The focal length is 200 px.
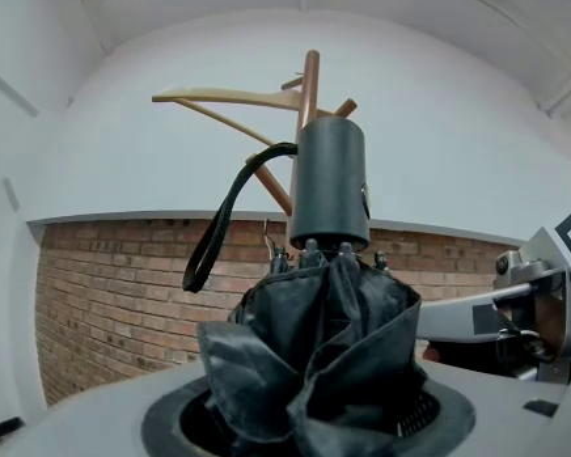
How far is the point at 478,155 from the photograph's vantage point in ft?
2.052

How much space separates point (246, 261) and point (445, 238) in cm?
81.0

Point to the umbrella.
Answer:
(330, 354)

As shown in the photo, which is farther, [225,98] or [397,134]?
[397,134]

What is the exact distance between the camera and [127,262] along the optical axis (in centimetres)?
74.5

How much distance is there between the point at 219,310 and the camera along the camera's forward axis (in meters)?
0.660

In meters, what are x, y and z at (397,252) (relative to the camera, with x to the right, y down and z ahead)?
(0.422, 0.082, 0.671)

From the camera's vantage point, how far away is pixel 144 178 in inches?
26.98

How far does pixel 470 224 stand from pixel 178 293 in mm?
1123

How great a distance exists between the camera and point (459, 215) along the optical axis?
55.6 cm

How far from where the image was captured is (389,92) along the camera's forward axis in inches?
28.95

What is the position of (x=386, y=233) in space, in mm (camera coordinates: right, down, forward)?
(385, 13, 694)

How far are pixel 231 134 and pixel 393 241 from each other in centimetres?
72.5

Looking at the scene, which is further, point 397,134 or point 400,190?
point 397,134

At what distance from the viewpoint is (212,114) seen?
0.265 m

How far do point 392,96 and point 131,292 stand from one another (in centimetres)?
138.7

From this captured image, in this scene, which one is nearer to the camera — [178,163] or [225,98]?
[225,98]

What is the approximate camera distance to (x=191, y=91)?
0.817ft
